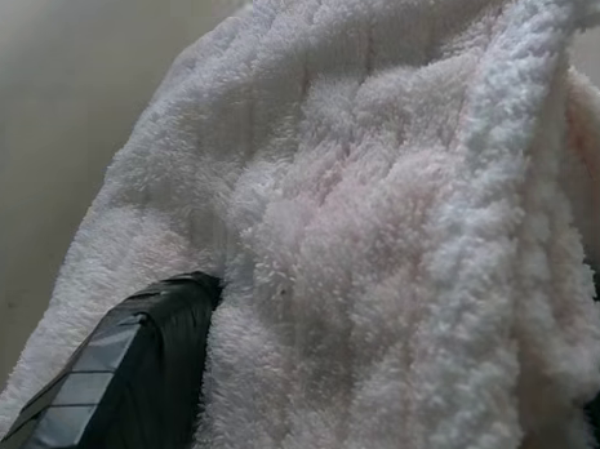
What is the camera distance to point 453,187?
63mm

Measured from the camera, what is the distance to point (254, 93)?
0.108 meters

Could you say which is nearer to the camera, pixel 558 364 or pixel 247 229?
pixel 558 364

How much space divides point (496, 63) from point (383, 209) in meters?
0.025

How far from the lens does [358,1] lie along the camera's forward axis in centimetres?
10.1

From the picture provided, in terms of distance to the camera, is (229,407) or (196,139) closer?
(229,407)

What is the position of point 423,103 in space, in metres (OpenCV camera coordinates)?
(0.020, -0.019, 0.081)

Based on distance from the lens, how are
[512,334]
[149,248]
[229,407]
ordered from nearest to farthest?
[512,334] → [229,407] → [149,248]

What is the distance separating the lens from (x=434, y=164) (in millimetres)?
70

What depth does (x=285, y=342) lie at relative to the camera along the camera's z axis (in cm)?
7.7

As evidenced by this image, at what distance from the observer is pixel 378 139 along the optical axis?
3.33 inches

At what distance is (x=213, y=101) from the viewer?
0.112 meters

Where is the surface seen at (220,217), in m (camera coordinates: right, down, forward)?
(-0.015, -0.001, 0.100)

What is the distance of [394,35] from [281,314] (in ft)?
0.184

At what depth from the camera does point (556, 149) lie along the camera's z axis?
6.5 cm

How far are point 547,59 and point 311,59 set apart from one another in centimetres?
5.1

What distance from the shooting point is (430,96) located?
3.20 inches

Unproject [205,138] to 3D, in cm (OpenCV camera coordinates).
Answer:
(-2.0, -1.8, 11.1)

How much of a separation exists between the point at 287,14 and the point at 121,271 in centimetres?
6.5

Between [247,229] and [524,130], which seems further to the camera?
[247,229]

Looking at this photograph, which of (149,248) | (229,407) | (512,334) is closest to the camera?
(512,334)

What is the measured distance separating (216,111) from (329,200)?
42 millimetres
